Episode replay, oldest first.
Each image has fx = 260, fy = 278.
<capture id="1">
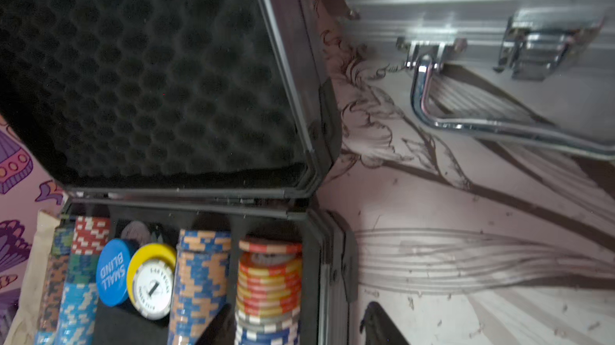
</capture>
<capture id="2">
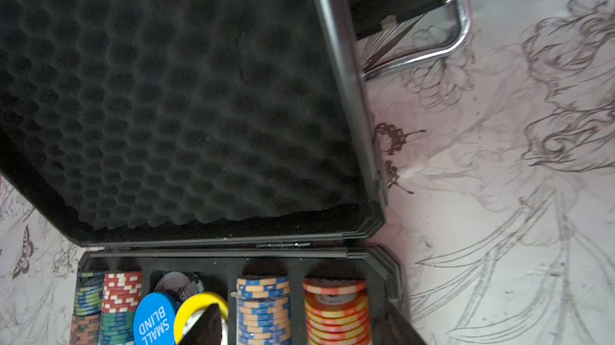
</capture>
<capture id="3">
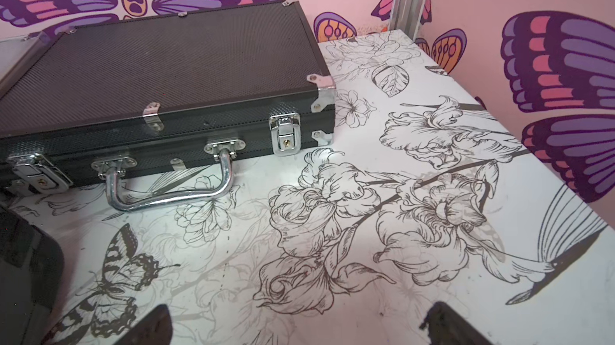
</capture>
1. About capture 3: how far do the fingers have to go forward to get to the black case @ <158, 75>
roughly 0.188 m
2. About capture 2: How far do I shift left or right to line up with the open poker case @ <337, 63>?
0.015 m right
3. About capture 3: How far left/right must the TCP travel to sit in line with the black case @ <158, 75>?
0.131 m left
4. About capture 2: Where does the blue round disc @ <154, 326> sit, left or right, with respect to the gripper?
left
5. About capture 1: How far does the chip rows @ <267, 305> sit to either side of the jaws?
0.016 m left
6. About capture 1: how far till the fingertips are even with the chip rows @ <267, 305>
roughly 0.027 m
